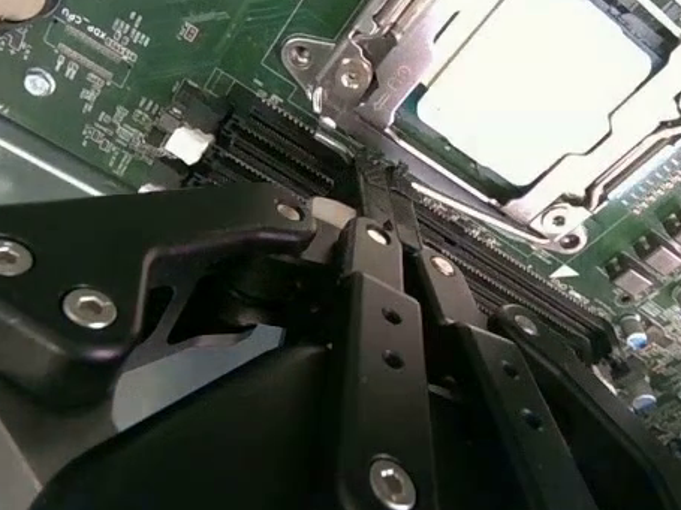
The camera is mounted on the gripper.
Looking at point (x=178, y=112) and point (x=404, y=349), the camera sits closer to point (x=404, y=349).
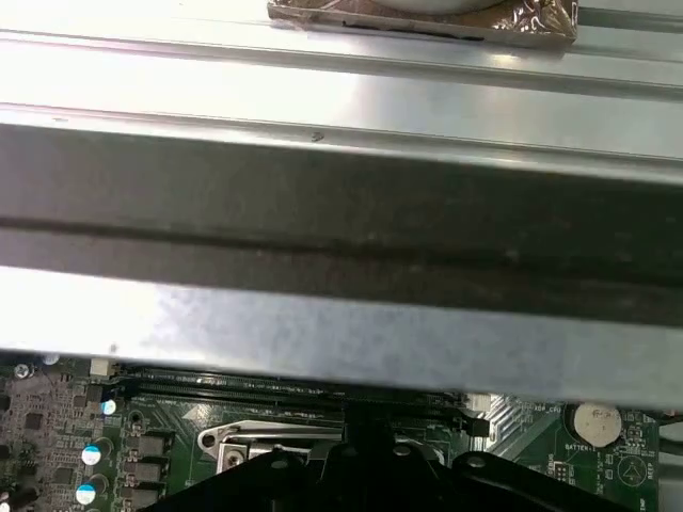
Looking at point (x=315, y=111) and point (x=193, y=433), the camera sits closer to point (x=193, y=433).
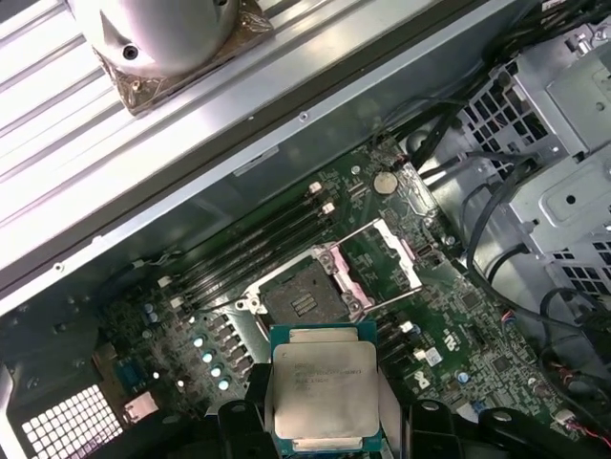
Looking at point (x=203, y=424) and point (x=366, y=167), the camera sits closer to point (x=203, y=424).
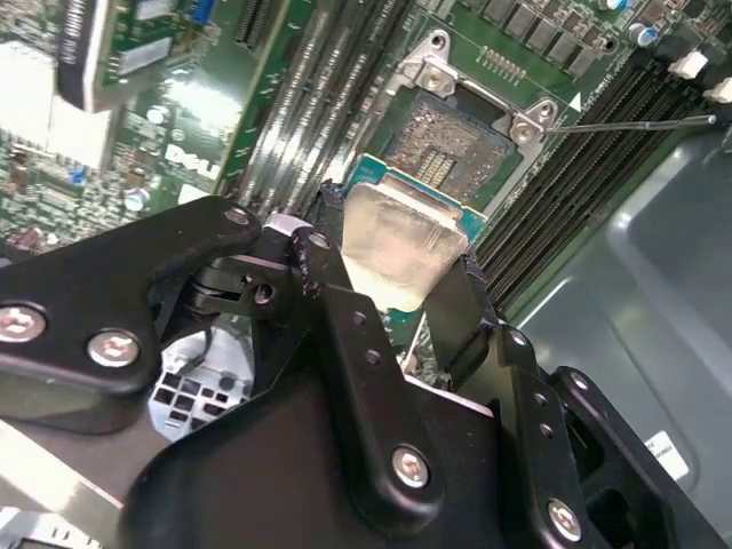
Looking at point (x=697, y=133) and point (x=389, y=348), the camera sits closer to point (x=389, y=348).
